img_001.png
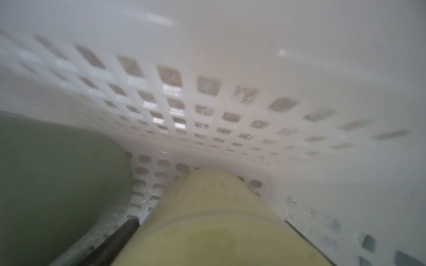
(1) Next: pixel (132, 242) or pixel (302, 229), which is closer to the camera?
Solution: pixel (132, 242)
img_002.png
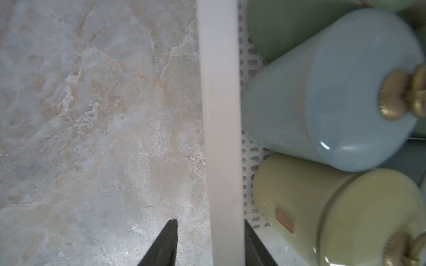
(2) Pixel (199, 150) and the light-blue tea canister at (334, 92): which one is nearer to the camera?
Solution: the light-blue tea canister at (334, 92)
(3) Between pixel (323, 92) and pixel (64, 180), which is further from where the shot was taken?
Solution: pixel (64, 180)
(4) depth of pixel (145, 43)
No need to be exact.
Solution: 14 centimeters
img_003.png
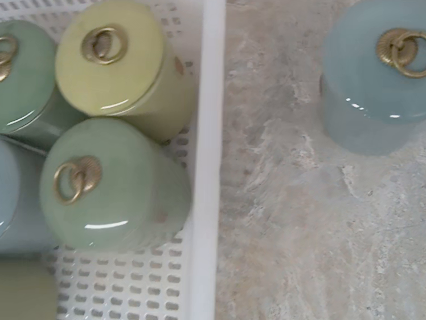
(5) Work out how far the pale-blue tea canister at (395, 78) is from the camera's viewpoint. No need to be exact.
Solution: 22 centimeters
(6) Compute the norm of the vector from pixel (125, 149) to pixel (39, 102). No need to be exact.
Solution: 8 centimeters
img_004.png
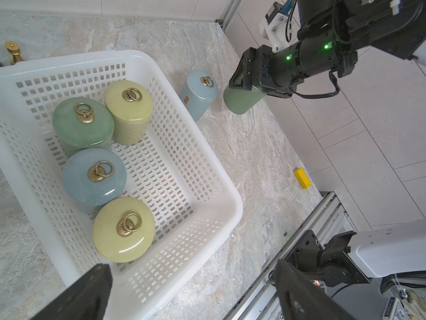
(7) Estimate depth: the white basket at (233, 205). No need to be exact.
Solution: 32 centimeters
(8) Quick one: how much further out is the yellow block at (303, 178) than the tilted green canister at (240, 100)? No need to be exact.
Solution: 15 centimeters
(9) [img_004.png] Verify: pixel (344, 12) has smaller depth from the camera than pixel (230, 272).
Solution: yes
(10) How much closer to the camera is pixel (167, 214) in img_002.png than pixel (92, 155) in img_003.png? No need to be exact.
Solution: 8 centimeters
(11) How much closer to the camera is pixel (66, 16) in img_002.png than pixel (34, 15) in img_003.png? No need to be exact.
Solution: 19 centimeters
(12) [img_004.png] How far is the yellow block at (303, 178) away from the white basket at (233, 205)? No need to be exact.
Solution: 37 centimeters
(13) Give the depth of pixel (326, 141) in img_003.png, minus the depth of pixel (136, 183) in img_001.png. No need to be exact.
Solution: 19 centimeters
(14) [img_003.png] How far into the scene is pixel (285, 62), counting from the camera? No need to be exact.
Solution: 33 centimeters
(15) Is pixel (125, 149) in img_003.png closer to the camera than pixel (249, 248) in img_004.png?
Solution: yes
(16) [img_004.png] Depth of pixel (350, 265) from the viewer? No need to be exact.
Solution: 37 centimeters
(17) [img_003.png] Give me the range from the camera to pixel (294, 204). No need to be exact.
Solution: 31 centimeters
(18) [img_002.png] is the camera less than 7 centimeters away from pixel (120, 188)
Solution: no
